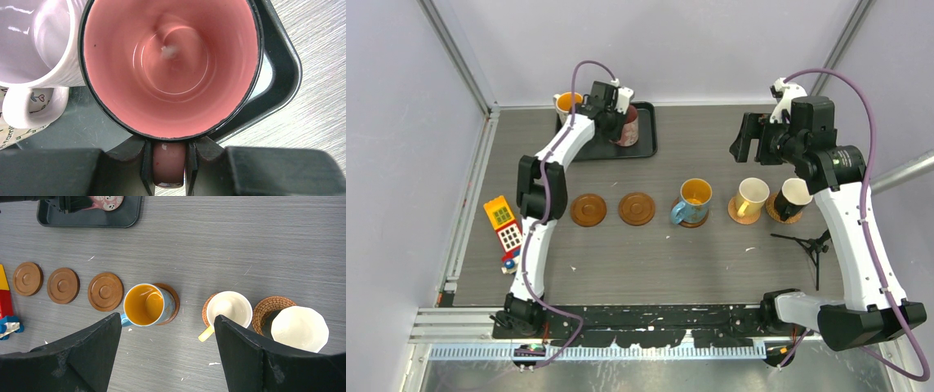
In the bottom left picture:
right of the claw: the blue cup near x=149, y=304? Nope
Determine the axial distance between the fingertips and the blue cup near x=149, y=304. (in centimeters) Approximately 19.1 cm
